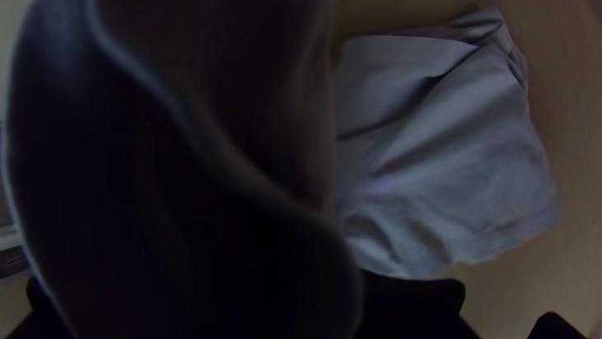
Q1. Tell which is farther away: the spot at pixel (x=396, y=106) or the spot at pixel (x=342, y=71).
1: the spot at pixel (x=396, y=106)
2: the spot at pixel (x=342, y=71)
A1. 1

Q2. The spot at pixel (x=339, y=34) is how far from the camera?
1: 14.7 cm
2: 23.3 cm
A2. 2

Q3. From the camera, how far is the spot at pixel (x=422, y=113)?
1: 23.2 cm
2: 92.8 cm
3: 46.4 cm
4: 11.6 cm
A3. 1

Q4. How much distance separates the camera from the spot at pixel (x=369, y=52)?
1: 8.1 cm
2: 13.4 cm
3: 22.2 cm
A4. 3

Q5. Estimate how far from the lens the spot at pixel (x=356, y=2) is.
1: 23.9 cm
2: 50.0 cm
A5. 1

Q6. What is the direct line distance between the spot at pixel (x=375, y=66) and the spot at pixel (x=356, y=2)?
1: 2.3 cm
2: 7.7 cm
3: 1.2 cm
4: 4.2 cm
A6. 2

Q7. How much distance separates the camera from the spot at pixel (x=375, y=66)?
1: 22.4 cm
2: 202.8 cm
3: 46.7 cm
4: 97.3 cm
A7. 1

